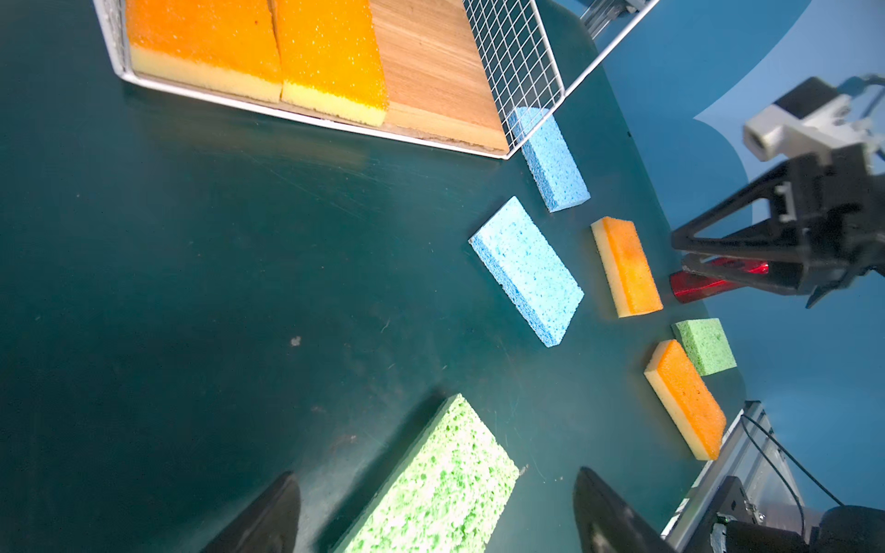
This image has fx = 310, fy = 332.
Q1. Scanning the photo from top to bottom, do you reach the orange sponge at (674, 379) after the light blue sponge at (545, 150)?
A1. yes

Q2. Between saying the orange sponge at (674, 379) is on the photo's right and saying it is on the photo's left, which is the mistake, the first or the second?
A2. the second

